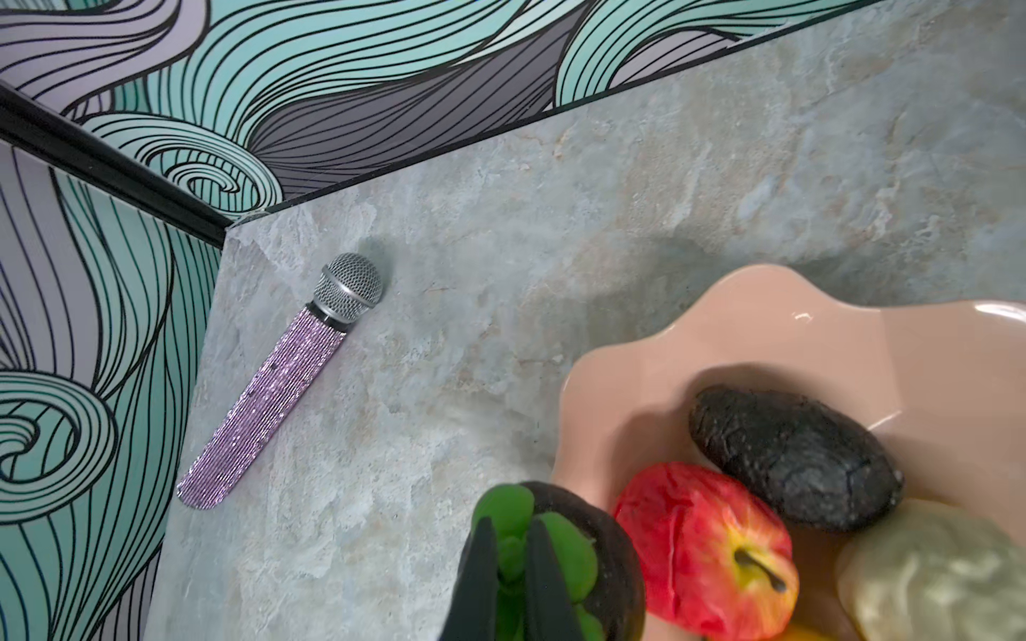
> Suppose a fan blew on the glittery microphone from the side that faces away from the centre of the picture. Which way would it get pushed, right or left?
right
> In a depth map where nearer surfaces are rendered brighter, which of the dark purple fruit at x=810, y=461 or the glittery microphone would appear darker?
the glittery microphone
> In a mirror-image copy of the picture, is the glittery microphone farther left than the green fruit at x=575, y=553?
no
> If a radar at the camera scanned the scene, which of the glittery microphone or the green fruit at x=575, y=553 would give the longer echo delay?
the glittery microphone
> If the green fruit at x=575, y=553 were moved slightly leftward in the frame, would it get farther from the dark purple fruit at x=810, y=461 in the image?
yes
